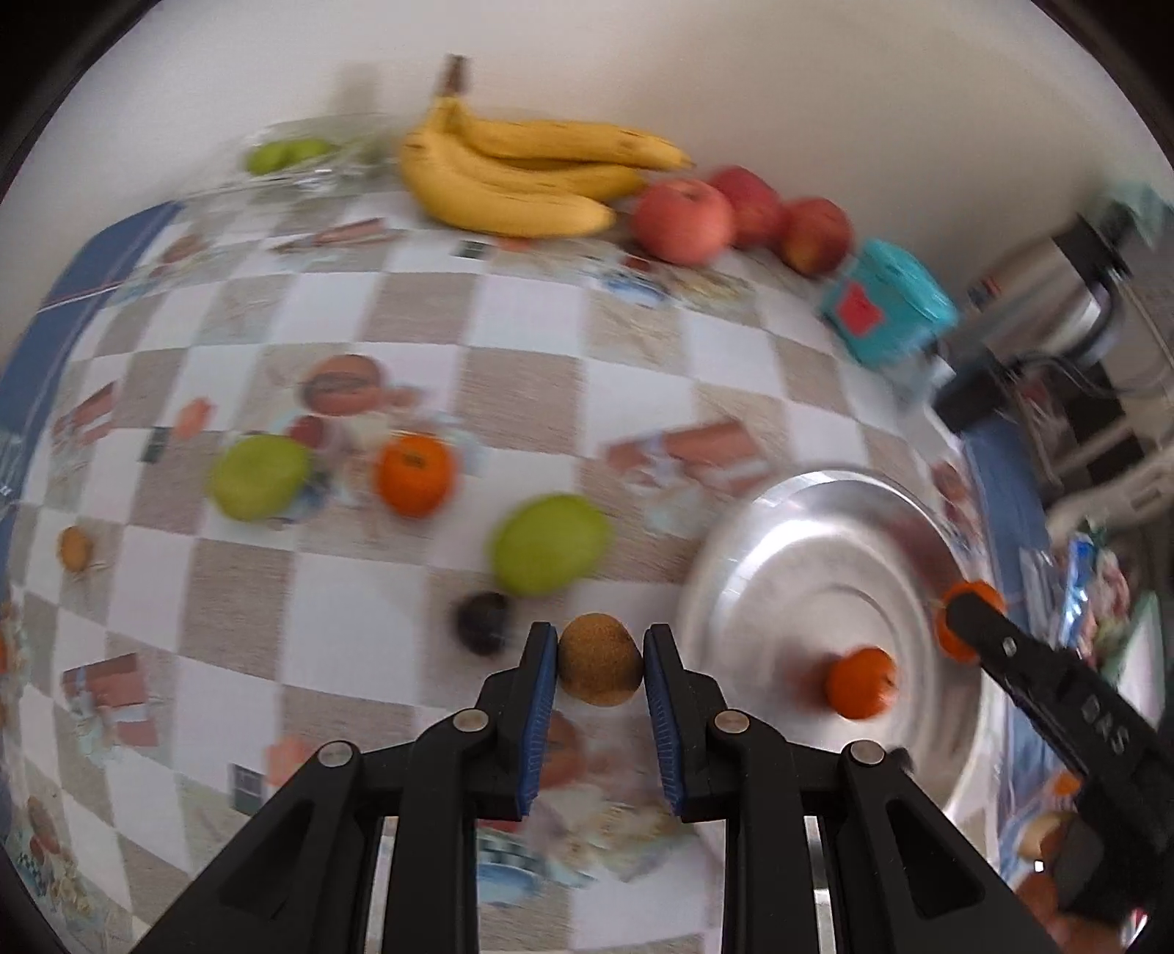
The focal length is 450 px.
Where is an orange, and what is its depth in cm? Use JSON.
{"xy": [862, 680], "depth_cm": 18.2}
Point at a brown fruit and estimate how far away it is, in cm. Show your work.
Location: (601, 664)
Opposite edges: (600, 613), (600, 705)
Span in the image = 705 - 613 = 92 px
True span ≈ 2.5 cm
Distance from the camera = focal length * true span / span in the image = 450 * 2.5 / 92 = 12.2 cm
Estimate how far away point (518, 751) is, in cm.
6.9
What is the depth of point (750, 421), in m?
0.256
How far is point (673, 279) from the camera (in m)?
0.289
